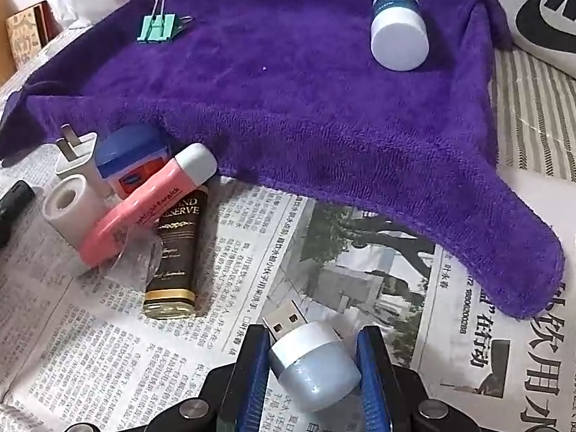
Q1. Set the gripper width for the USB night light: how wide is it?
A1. The USB night light: about 2.2 cm.

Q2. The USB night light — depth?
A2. Looks like 10.4 cm.

